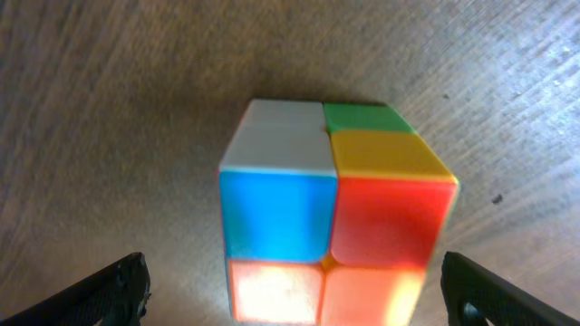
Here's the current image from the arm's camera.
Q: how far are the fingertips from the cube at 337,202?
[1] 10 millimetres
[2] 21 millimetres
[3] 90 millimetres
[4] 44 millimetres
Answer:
4
